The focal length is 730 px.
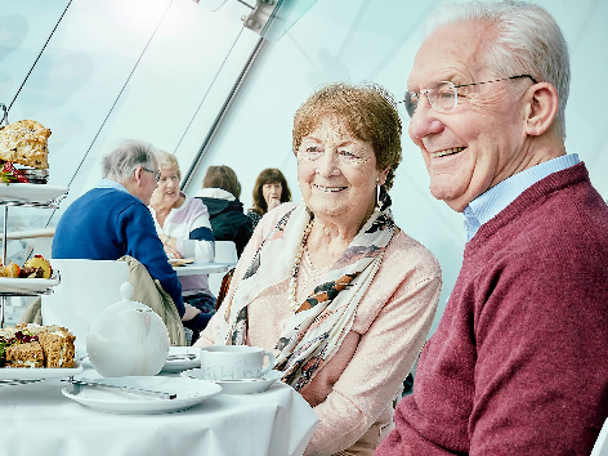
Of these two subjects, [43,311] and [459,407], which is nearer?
[459,407]

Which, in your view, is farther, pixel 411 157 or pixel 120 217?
pixel 411 157

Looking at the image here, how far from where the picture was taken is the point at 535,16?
3.73ft

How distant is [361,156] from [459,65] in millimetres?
785

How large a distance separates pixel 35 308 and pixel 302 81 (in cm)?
685

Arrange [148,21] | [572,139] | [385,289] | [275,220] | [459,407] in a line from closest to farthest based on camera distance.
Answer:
[459,407], [385,289], [275,220], [572,139], [148,21]

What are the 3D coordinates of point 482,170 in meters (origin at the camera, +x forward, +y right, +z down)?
(1.17, 0.28, -0.09)

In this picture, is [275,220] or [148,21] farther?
[148,21]

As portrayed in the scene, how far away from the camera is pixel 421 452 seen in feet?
3.63

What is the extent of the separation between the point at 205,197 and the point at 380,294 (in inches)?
159

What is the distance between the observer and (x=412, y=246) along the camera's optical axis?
1.93 m

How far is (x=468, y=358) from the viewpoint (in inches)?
40.0

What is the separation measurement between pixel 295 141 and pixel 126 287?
2.74ft

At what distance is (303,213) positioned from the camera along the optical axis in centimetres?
215

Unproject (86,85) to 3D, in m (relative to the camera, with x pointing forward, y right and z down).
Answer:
(8.39, -2.54, -1.67)

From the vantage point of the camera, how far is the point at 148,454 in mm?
1121

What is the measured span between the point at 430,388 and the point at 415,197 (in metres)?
5.59

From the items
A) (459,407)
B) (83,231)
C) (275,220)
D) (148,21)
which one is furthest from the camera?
(148,21)

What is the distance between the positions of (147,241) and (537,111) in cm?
227

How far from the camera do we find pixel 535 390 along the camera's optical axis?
0.87m

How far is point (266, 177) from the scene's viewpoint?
22.0ft

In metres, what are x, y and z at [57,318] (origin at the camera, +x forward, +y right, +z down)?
(2.53, -0.87, 0.32)

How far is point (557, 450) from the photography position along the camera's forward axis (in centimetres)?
86
